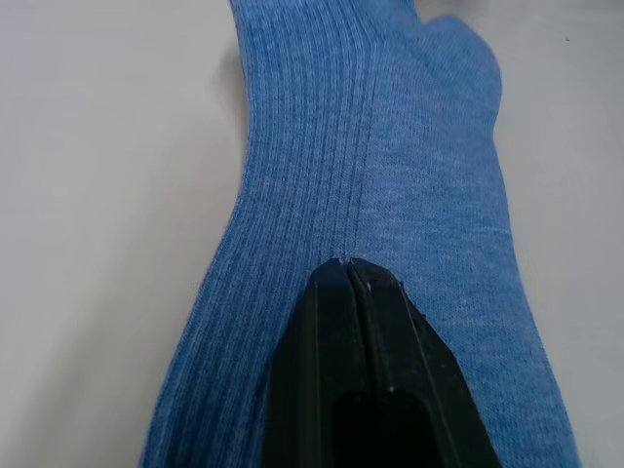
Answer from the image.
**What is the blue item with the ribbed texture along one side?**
It looks like a blue sock.

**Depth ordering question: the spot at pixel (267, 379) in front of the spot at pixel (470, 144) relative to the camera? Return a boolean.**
true

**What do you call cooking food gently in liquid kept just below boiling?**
Simmering

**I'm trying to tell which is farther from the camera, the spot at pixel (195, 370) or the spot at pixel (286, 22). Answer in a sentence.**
Checking the spot at pixel (195, 370) against the spot at pixel (286, 22), the farther from the camera turns out to be the spot at pixel (286, 22).

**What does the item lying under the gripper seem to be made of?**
It seems to be made of a soft knitted fabric.

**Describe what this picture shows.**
A black gripper is positioned over a blue knitted item, which looks like a sock, lying on a plain pale surface.

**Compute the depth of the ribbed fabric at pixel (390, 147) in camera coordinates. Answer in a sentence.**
The distance between the camera and the ribbed fabric at pixel (390, 147) comes out to 11.5 cm.

